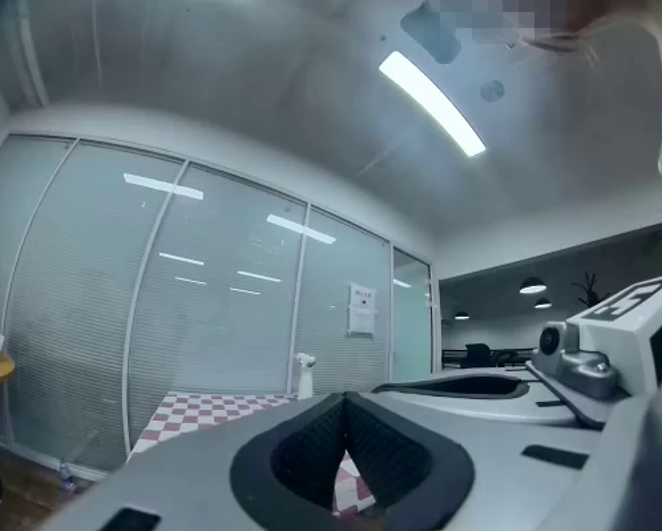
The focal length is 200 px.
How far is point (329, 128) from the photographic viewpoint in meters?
1.984

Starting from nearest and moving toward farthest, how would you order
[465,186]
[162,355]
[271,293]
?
[162,355]
[271,293]
[465,186]

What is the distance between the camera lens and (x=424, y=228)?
283.1 cm

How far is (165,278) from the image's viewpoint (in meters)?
1.074

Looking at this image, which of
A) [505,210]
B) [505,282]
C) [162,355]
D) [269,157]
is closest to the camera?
[162,355]

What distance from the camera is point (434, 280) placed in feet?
8.609

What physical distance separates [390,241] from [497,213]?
152.0cm

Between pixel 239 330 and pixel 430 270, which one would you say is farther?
pixel 430 270

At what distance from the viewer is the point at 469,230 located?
7.990ft

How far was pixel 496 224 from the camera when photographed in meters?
2.116

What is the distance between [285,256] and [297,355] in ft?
2.509

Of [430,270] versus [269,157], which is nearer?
[269,157]

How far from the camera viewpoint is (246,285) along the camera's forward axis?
1.343 m

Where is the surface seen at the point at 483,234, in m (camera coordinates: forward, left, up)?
(2.242, -1.975, 0.447)

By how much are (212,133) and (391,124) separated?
1.707 meters

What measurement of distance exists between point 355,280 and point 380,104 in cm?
175.2

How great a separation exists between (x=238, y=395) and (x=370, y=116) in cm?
264.4

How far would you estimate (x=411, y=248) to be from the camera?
251.2 centimetres

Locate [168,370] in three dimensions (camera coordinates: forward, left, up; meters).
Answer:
(0.924, 0.998, -0.604)

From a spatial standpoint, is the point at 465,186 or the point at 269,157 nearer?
the point at 269,157

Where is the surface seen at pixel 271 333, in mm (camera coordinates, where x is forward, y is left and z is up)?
(1339, 423, -474)

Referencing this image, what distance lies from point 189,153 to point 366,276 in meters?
1.899

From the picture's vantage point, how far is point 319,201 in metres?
1.904
